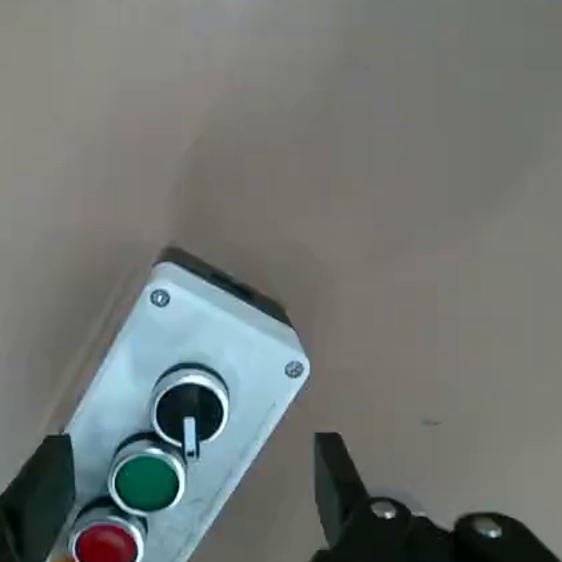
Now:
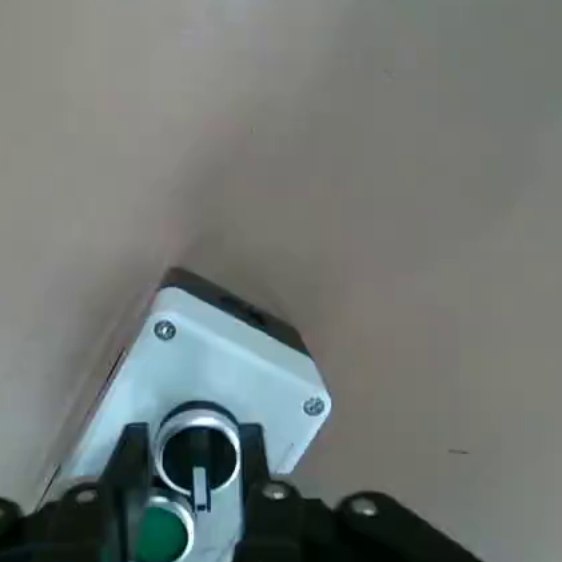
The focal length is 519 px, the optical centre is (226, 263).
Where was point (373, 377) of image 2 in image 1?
[351, 352]
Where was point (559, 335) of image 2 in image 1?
[524, 316]
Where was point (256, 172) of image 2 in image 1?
[247, 160]
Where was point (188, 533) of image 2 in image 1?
[179, 481]
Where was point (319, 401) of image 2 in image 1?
[299, 364]
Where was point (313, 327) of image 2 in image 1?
[296, 305]
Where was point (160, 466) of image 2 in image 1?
[155, 420]
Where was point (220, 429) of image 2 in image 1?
[209, 387]
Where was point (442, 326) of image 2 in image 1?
[416, 306]
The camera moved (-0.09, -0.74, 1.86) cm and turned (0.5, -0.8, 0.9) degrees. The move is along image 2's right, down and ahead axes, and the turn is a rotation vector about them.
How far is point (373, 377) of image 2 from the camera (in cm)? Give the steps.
In image 1: (351, 352)
Lens distortion: small
With the camera's turn undone = (351, 352) rotated by (-0.5, 0.8, -0.9) degrees = (360, 355)
Disparity in y = 355 - 377 = -22 px
Pixels from centre = 355 - 263 = 92 px
Depth = (focal length * move down - pixels from centre * move ahead) / disparity = (519 * (-0.74) - 92 * 1.86) / (-22) = (-384.06 - 171.12) / (-22) = -555.18 / (-22) = 25.2 cm
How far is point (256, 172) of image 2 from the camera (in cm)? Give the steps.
In image 1: (247, 160)
Lens distortion: small
With the camera's turn undone = (247, 160) rotated by (-0.5, 0.8, -0.9) degrees = (253, 164)
Disparity in y = 164 - 172 = -8 px, too small to triangulate
Depth ~ 22.5 cm
